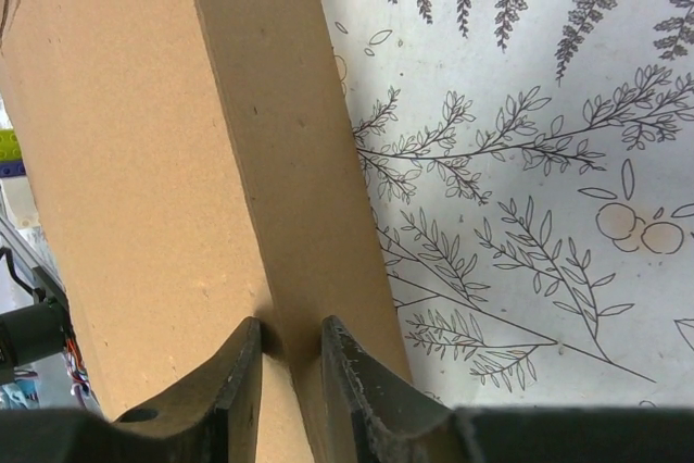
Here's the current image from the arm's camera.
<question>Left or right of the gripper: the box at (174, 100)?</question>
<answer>left</answer>
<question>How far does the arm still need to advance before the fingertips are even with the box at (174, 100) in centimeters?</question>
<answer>5.1</answer>
